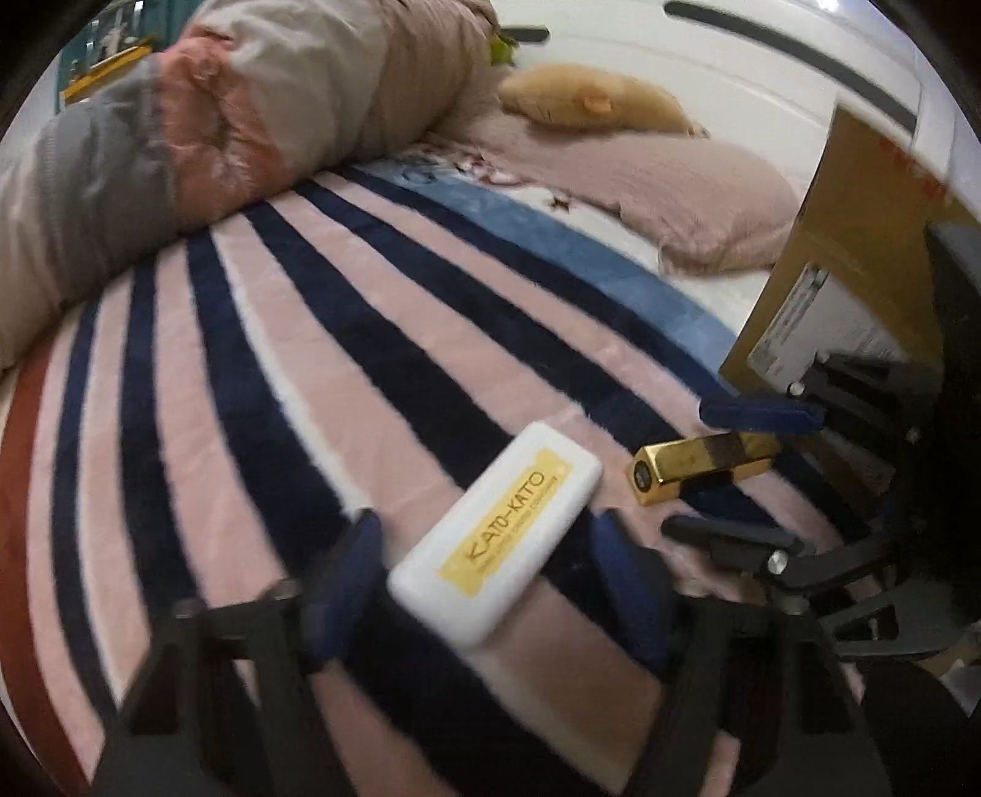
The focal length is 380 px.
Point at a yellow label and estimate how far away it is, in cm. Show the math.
Location: (496, 540)
Endpoints: (491, 509), (523, 535)
Size in the image = sqrt((523 - 491)^2 + (535 - 509)^2) = 41 px
Actual size: about 1.3 cm
Depth = focal length * actual size / size in the image = 380 * 1.3 / 41 = 12.0 cm
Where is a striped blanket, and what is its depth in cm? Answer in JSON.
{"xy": [276, 343], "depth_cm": 17.6}
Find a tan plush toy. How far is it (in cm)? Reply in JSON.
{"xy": [588, 99], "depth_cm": 28.4}
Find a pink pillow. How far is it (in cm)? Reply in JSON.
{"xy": [704, 203], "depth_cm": 24.9}
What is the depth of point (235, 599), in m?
0.10
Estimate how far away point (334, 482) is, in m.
0.13
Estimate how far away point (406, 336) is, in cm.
18.6
